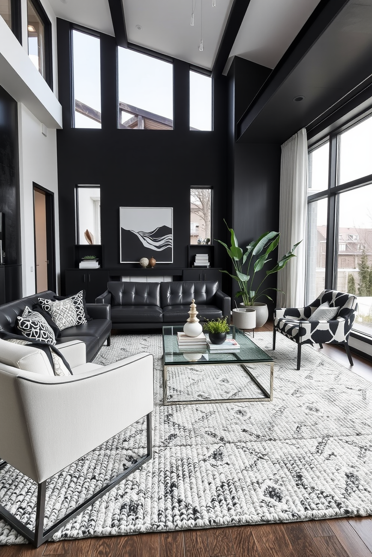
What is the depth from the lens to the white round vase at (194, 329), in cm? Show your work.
Opposite edges: (183, 329), (202, 329)
Actual span across the view ≈ 17.7 cm
Apparent span = 202 - 183 = 19 px
Focal length ≈ 340 px
Distance from the camera = focal length · actual span / apparent span = 340 · 17.7 / 19 = 316.7 cm
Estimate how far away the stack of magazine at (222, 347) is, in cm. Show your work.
Opposite edges: (207, 346), (239, 344)
Actual span across the view ≈ 27.4 cm
Apparent span = √((239 - 207)² + (346 - 344)²) = 32 px
Distance from the camera = focal length · actual span / apparent span = 340 · 27.4 / 32 = 291.1 cm
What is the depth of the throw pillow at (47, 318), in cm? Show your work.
Opposite edges: (34, 303), (60, 336)
Actual span across the view ≈ 40.6 cm
Apparent span = √((60 - 34)² + (336 - 303)²) = 42 px
Distance from the camera = focal length · actual span / apparent span = 340 · 40.6 / 42 = 328.7 cm
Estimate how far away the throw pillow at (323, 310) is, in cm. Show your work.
Opposite edges: (327, 302), (309, 322)
Actual span across the view ≈ 29.7 cm
Apparent span = √((327 - 309)² + (322 - 302)²) = 27 px
Distance from the camera = focal length · actual span / apparent span = 340 · 29.7 / 27 = 374.0 cm
